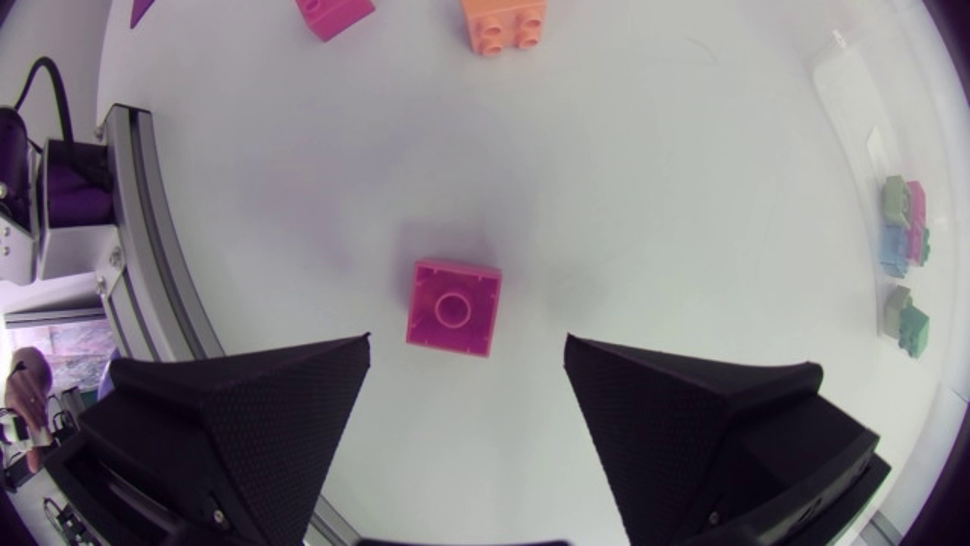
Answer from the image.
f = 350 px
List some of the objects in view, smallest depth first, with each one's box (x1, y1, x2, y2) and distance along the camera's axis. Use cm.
orange toy block: [461, 0, 547, 56]; 10.7 cm
magenta toy block: [406, 261, 502, 356]; 12.6 cm

